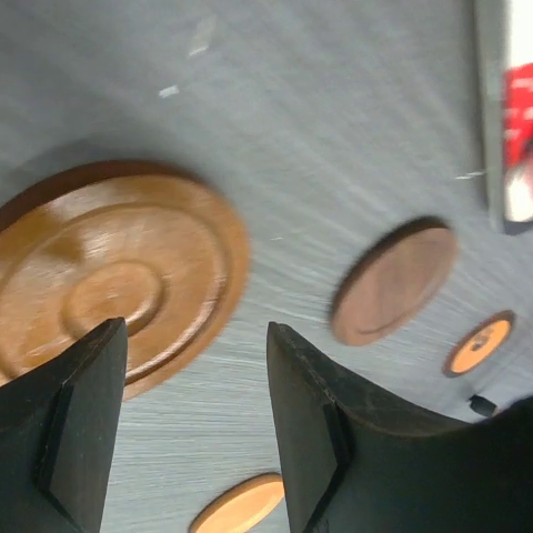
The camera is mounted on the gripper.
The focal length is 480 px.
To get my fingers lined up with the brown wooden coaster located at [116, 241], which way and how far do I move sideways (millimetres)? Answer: 26 mm to the left
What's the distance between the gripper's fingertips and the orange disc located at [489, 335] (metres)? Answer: around 0.387 m
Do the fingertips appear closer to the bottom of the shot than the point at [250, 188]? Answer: yes
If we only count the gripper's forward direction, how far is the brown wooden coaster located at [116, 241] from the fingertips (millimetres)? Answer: around 28 mm
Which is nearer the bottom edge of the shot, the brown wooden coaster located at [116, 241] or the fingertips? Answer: the fingertips
